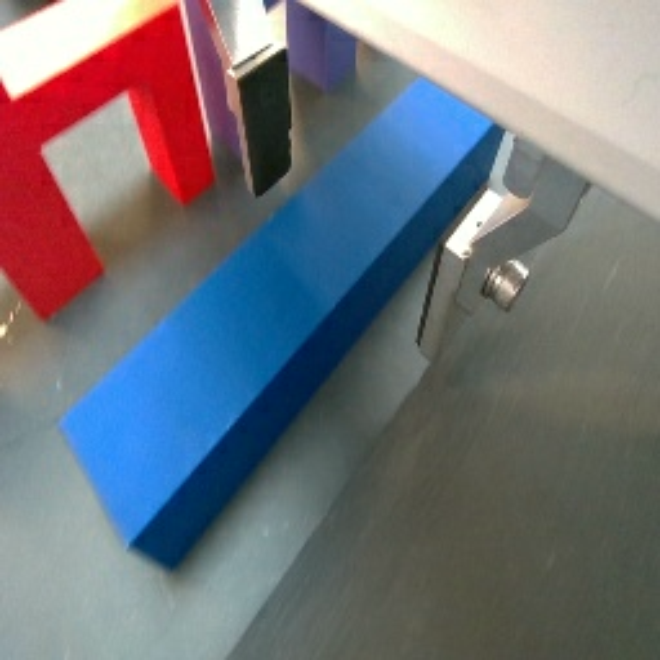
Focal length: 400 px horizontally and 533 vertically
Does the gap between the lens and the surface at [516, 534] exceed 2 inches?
Yep.

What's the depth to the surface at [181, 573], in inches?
The depth is 5.2 inches.

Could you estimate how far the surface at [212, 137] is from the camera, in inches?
The camera is 8.6 inches from the surface at [212, 137].

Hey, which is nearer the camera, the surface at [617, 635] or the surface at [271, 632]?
The surface at [617, 635] is closer.

